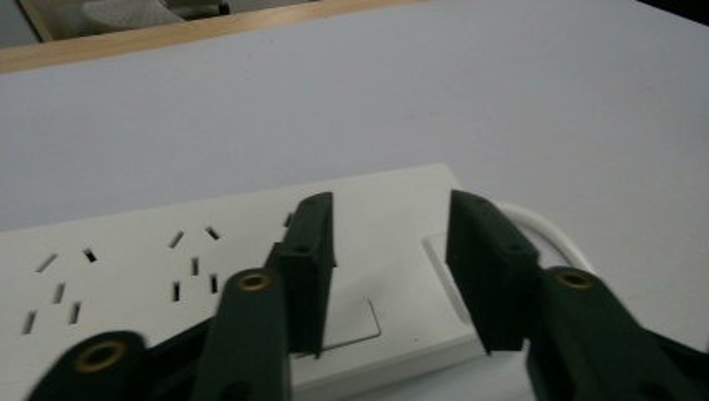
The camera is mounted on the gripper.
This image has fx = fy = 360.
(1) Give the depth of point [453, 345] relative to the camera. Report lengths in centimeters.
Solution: 12.3 centimeters.
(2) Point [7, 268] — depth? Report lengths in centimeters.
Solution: 12.8 centimeters.
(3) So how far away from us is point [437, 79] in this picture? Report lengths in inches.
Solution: 11.4 inches.
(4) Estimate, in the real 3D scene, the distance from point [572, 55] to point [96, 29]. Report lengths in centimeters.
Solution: 179.4 centimeters.
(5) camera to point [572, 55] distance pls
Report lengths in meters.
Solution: 0.336 meters.
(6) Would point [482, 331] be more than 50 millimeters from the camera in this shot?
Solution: Yes.
